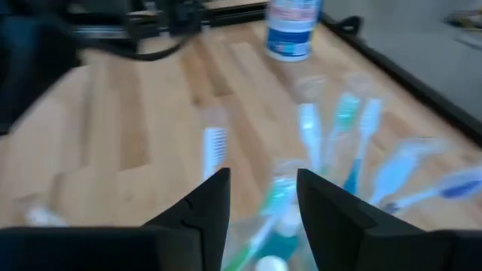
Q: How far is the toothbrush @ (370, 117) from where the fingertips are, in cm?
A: About 15.4 cm straight-line.
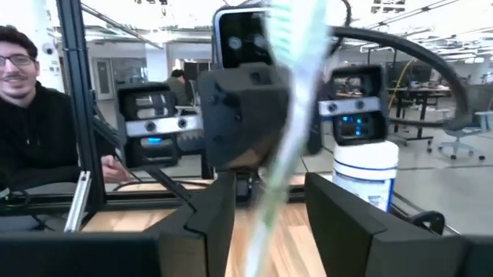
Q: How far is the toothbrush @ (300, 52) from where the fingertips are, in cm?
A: About 5.7 cm straight-line.
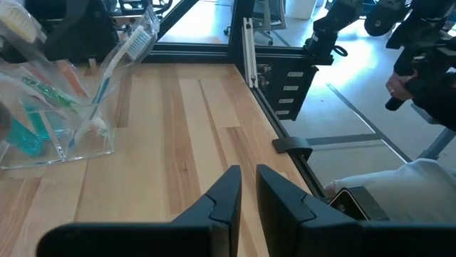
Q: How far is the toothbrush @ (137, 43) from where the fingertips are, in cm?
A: About 17.7 cm straight-line.
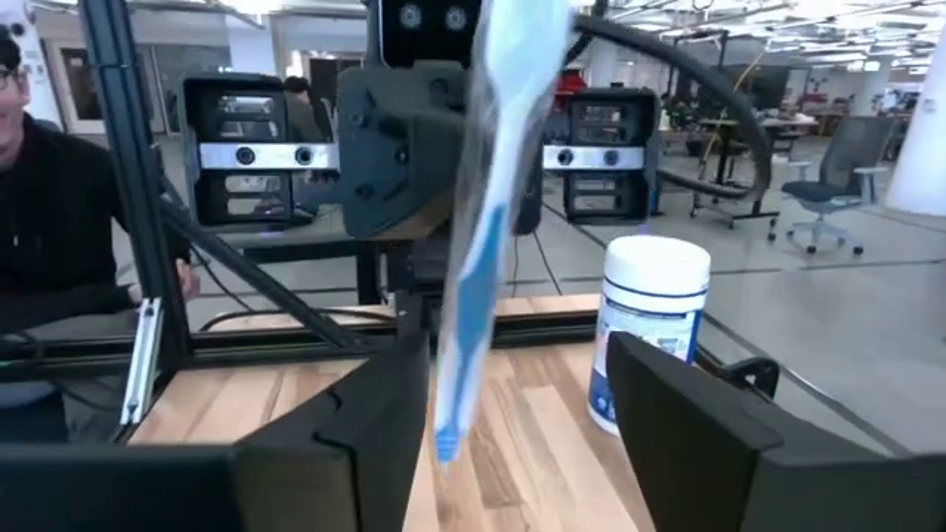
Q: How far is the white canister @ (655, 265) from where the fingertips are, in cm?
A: About 40.9 cm straight-line.
